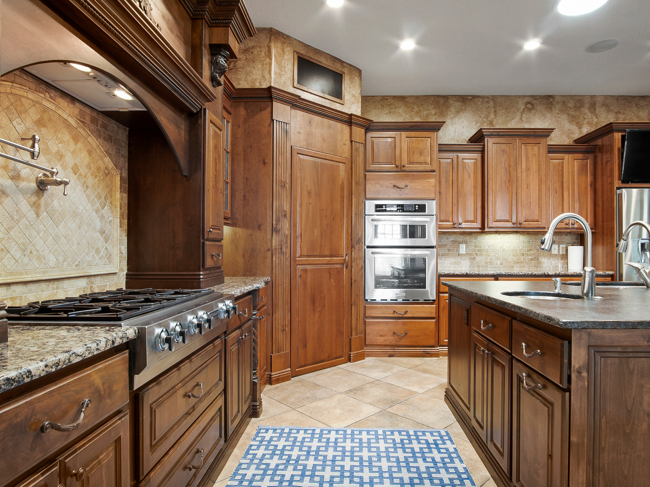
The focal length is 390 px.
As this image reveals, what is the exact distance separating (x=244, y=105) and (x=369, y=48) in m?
1.38

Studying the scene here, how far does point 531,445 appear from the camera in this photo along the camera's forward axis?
1.48m

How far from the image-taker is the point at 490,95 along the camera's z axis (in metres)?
4.88

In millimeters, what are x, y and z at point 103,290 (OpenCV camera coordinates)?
(-1159, 245, 2096)

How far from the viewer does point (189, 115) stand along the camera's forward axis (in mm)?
2365

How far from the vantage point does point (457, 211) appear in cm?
450

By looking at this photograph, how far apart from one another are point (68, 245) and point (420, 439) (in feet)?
7.02

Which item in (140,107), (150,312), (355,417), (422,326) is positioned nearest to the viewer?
(150,312)

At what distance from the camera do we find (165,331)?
1.27 m

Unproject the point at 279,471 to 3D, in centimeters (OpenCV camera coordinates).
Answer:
(-23, 116, 199)

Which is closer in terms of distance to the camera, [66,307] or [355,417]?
[66,307]

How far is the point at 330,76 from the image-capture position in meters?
3.95

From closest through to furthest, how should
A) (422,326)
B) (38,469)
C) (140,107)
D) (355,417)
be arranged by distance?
(38,469)
(140,107)
(355,417)
(422,326)

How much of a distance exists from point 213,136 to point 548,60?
11.6 ft

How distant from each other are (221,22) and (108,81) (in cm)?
100

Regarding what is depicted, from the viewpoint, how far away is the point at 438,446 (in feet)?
7.28

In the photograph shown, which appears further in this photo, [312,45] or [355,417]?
[312,45]

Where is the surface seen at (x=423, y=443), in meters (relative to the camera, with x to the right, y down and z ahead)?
(0.58, 1.17, 2.25)

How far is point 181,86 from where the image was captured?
205cm

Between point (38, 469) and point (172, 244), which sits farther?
point (172, 244)

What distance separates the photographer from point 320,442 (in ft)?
7.51

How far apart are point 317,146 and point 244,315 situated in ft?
6.20

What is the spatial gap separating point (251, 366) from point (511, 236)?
368 centimetres
